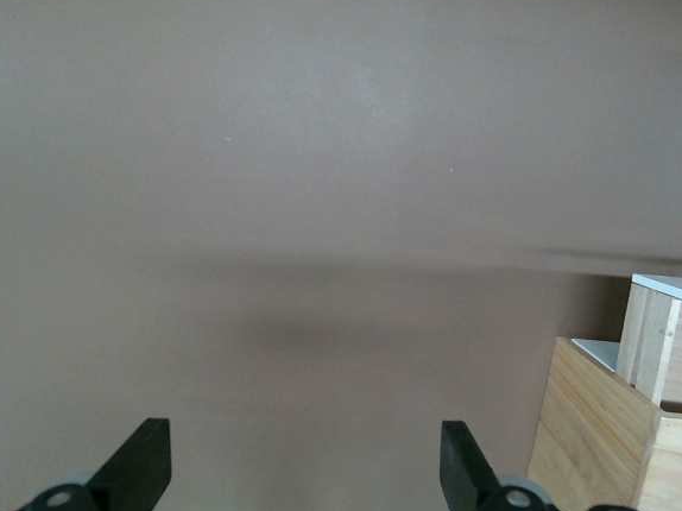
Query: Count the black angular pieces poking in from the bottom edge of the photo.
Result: There are two black angular pieces at the bottom edge.
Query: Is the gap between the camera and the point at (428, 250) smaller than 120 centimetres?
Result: Yes
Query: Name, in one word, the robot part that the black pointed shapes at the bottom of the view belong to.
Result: Gripper
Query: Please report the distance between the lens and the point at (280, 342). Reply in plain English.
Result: Along the camera's viewing axis, the point at (280, 342) is 61.5 centimetres out.
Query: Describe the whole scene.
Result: A plain grey-brown surface fills most of the view, with soft shadows across its middle. A light wooden structure with pale panels on top sits at the lower right. Dark gripper fingers reach in from the bottom edge, with nothing held between them.
